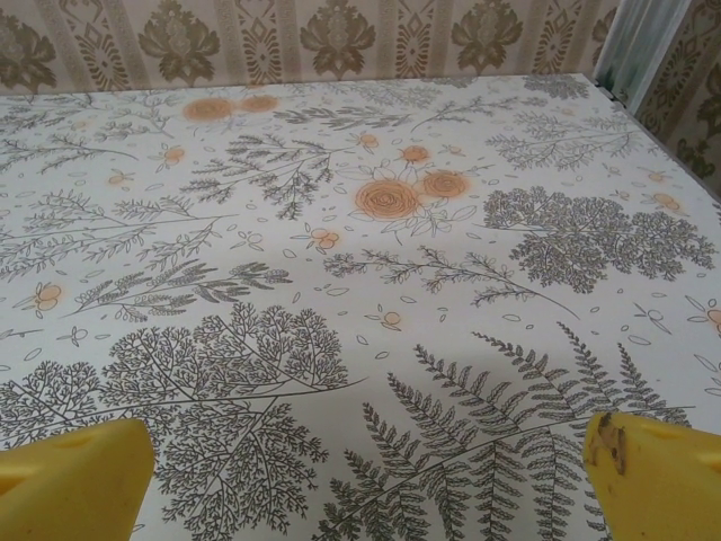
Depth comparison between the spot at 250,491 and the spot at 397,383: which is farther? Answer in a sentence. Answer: I'd go with the spot at 397,383.
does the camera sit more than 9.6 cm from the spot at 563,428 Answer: yes
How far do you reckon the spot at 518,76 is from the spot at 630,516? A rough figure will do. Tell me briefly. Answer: roughly 41 cm
